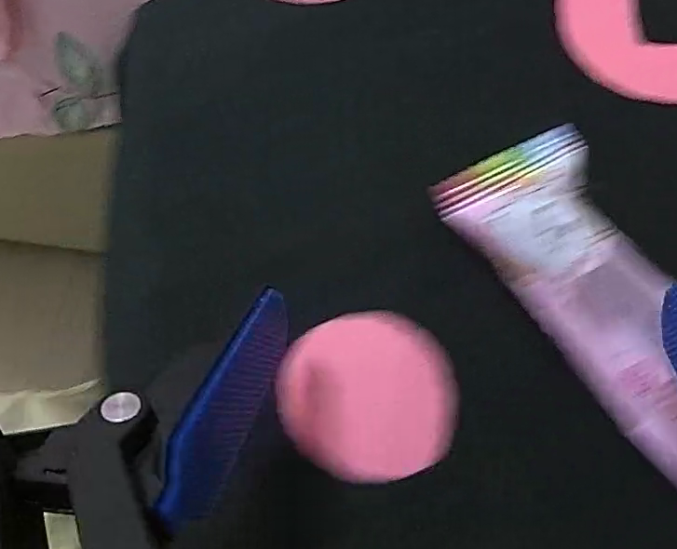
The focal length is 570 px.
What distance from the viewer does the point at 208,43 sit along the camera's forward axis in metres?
0.206

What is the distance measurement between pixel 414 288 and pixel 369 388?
30 millimetres

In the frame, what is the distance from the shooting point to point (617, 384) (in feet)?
0.412

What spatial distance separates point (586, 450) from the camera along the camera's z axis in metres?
0.126

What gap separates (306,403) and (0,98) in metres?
0.496

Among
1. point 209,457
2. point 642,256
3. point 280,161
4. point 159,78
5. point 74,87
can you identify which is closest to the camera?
point 209,457

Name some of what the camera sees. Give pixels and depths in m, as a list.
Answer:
- pink snack wrapper [570,268]: 0.129 m

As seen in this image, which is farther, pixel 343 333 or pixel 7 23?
pixel 7 23

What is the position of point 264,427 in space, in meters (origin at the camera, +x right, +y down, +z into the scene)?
(-0.019, 0.038, 0.139)

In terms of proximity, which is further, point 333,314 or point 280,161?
point 280,161

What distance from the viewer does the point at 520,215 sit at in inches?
5.39

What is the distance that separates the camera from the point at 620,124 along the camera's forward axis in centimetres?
17.1

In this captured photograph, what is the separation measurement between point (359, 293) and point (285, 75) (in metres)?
0.088

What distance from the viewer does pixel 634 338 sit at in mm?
123

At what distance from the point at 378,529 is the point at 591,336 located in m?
0.069

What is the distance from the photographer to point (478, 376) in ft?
0.456

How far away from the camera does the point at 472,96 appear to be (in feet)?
0.594

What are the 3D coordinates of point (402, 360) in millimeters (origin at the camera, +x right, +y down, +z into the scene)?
(15, 22, 143)
